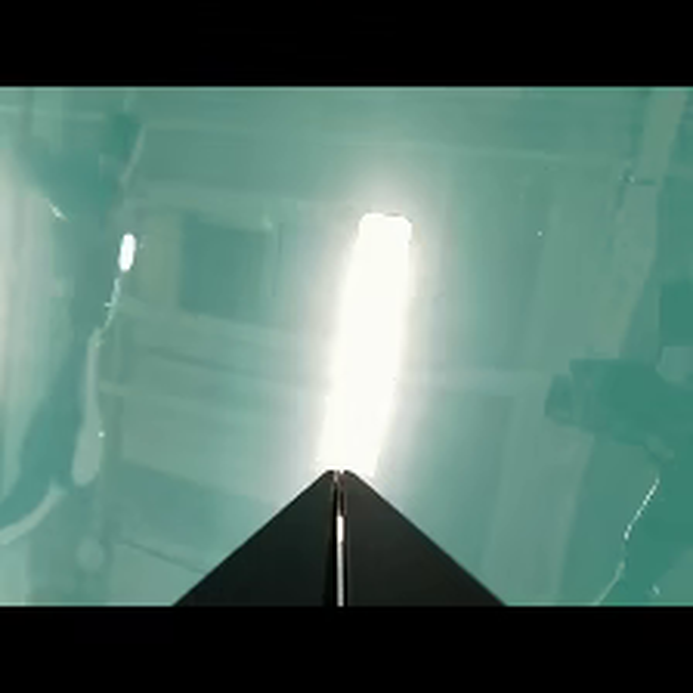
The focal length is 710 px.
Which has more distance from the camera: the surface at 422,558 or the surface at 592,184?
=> The surface at 592,184
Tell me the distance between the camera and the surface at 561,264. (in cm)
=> Approx. 32.2 cm
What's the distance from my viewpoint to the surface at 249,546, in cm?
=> Approx. 12.3 cm
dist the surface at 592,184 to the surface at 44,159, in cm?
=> Approx. 30.8 cm
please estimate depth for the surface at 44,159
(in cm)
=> Approx. 42.7 cm
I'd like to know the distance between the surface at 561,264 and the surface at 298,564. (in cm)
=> Approx. 25.1 cm
